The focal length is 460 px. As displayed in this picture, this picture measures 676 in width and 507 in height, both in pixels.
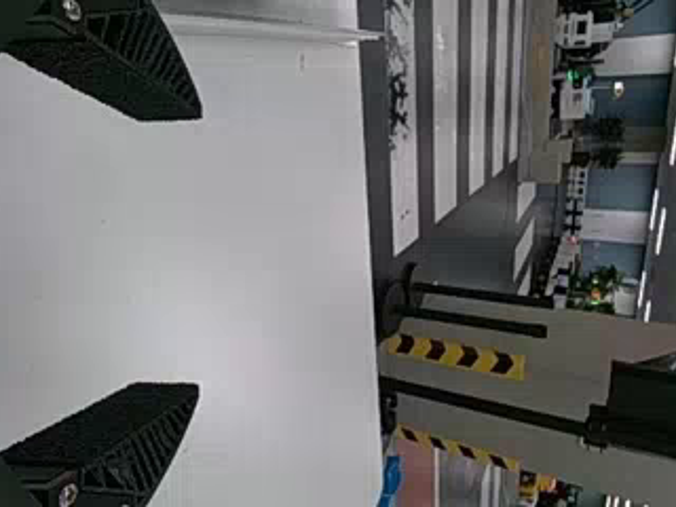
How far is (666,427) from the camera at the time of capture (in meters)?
1.437

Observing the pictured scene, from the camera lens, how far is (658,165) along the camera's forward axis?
1243.9 cm

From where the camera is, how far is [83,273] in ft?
1.116

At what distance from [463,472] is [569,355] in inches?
127.12

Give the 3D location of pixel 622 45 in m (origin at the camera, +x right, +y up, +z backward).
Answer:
(8.016, 5.890, -12.225)

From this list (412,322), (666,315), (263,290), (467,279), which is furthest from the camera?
(666,315)

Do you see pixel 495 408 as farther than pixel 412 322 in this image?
No

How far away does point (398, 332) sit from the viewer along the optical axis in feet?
9.204

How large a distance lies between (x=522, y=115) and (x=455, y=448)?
483.6 cm

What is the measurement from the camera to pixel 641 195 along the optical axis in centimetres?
1285.0

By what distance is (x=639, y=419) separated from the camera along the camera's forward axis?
147.7 centimetres

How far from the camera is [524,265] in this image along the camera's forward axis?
787.1 cm

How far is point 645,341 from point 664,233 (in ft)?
31.541

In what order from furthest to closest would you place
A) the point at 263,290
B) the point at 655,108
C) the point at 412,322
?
the point at 655,108 > the point at 412,322 > the point at 263,290

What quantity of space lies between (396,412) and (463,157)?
84.62 inches

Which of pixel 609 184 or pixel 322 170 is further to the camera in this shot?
pixel 609 184

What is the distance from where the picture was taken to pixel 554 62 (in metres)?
8.138

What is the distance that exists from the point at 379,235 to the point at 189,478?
7.028 feet

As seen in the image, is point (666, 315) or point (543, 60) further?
point (666, 315)

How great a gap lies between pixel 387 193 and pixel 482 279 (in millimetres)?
2796

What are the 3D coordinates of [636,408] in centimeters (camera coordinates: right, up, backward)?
(102.3, -53.3, -148.5)

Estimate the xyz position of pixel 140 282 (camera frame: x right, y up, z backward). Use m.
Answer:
(-0.158, -0.023, -0.380)

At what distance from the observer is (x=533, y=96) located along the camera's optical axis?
630.9 cm
